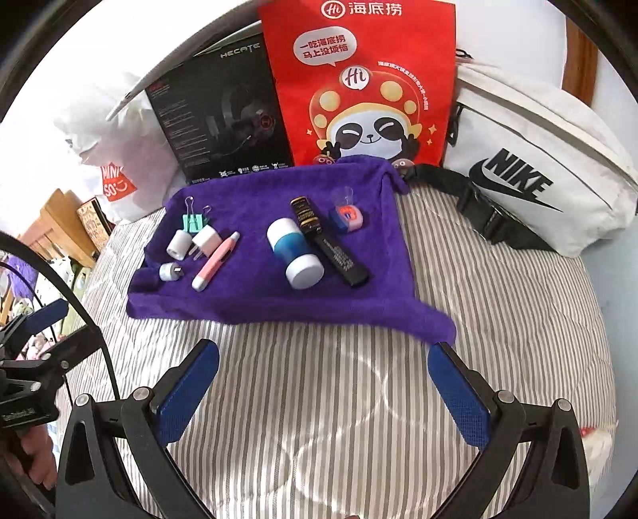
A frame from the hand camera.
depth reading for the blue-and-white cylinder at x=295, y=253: 239 mm
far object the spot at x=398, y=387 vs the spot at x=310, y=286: the spot at x=310, y=286
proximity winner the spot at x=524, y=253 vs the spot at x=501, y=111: the spot at x=501, y=111
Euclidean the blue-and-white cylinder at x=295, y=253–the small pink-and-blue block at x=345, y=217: 78 mm
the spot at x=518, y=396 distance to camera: 162 mm
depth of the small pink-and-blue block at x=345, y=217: 275 mm
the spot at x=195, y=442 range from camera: 178 mm
